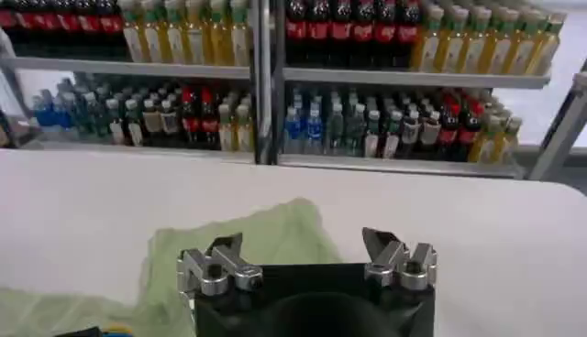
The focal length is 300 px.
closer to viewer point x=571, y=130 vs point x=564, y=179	Point x=571, y=130
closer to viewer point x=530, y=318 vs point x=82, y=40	Point x=530, y=318
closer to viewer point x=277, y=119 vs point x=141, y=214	Point x=141, y=214
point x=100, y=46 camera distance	1.04 meters
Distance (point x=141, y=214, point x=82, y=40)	1.03 meters
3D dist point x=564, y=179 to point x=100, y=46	2.45 meters
